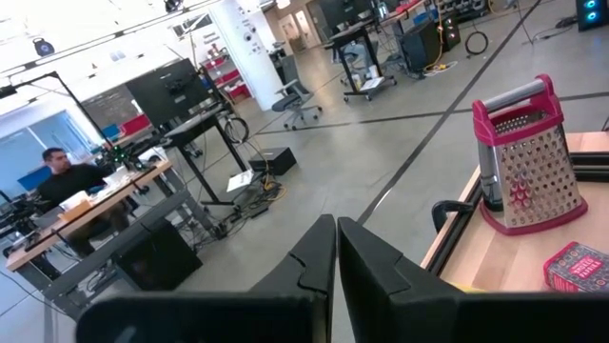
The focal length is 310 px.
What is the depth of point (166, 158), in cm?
280.2
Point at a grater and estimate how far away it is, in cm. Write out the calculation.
Pixel: (534, 201)
Opposite edges: (503, 93), (539, 230)
Span in the image = sqrt((539 - 503)^2 + (230 - 93)^2) = 142 px
Actual span: about 24.3 cm
Distance = focal length * actual span / span in the image = 310 * 24.3 / 142 = 53.0 cm
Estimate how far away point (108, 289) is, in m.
2.706
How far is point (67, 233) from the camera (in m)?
2.235
